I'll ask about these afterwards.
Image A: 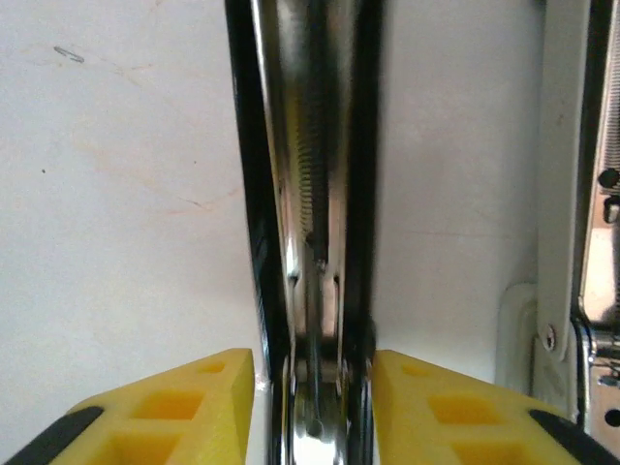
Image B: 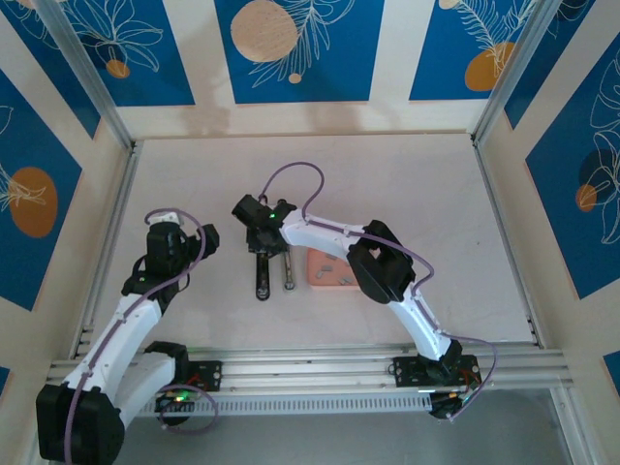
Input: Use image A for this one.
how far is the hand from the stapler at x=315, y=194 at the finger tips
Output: 4.3 cm
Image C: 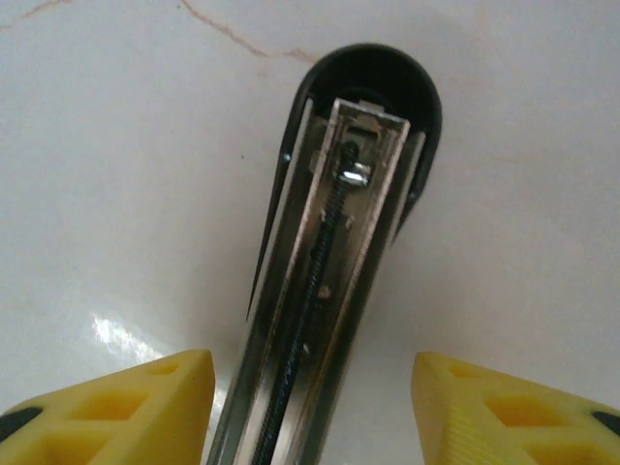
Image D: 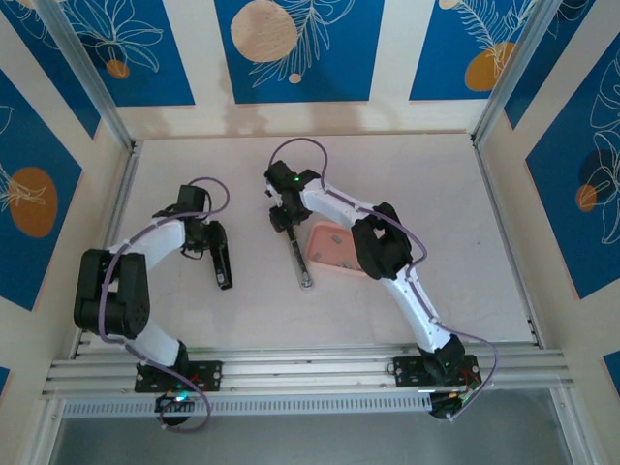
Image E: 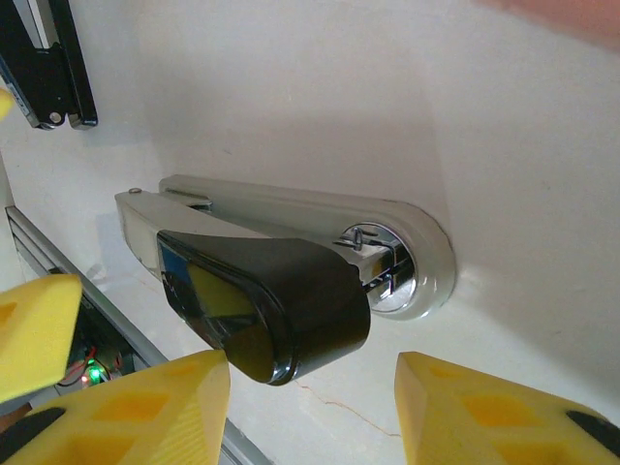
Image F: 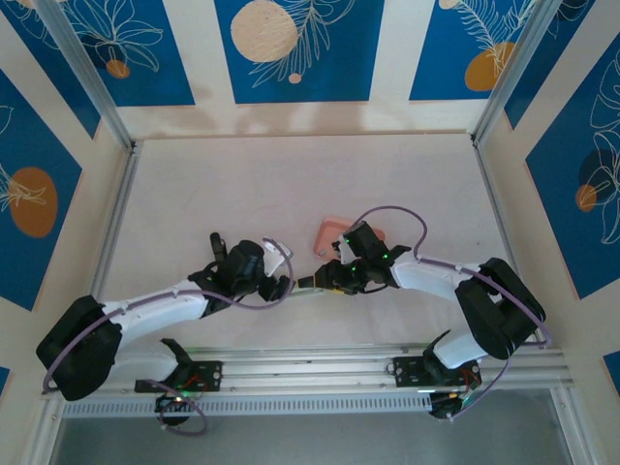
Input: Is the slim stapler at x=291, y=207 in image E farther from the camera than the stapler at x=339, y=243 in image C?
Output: yep
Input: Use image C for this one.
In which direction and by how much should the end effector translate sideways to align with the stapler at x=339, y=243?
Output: 0.5 cm to the right
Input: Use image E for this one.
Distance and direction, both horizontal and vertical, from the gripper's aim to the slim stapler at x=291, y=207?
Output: 0.8 cm to the left; 1.7 cm up
